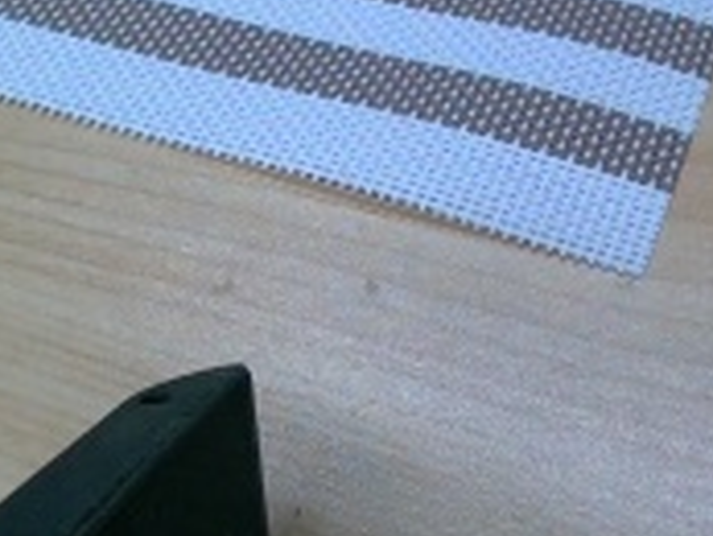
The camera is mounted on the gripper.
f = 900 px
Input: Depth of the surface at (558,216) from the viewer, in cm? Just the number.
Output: 12.1
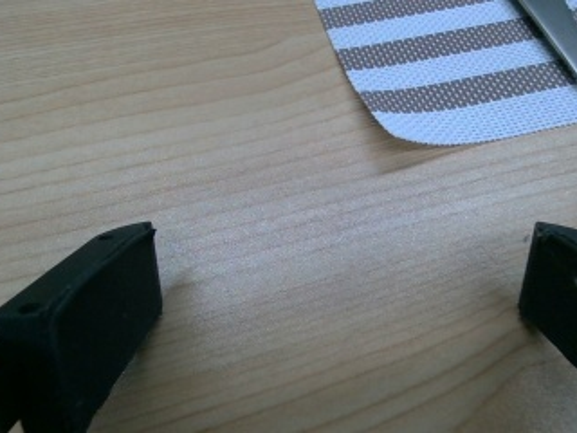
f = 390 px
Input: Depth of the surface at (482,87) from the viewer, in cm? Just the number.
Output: 12.7
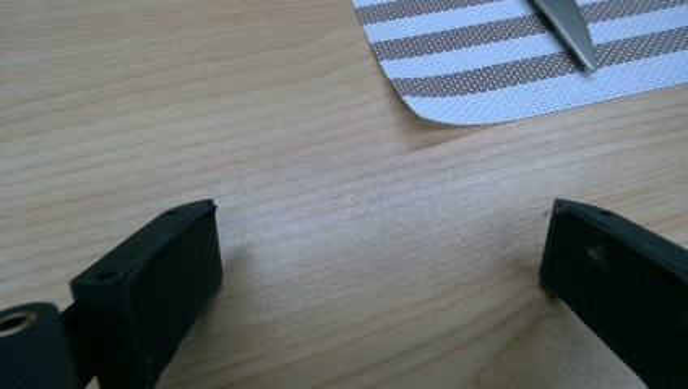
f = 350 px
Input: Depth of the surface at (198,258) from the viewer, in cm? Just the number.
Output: 7.8
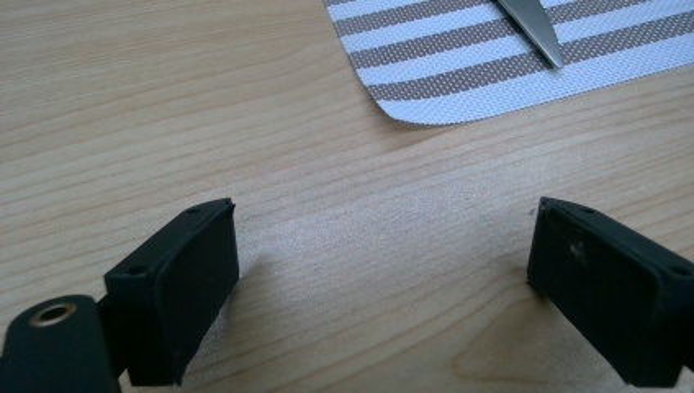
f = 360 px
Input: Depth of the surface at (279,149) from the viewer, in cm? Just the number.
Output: 12.5
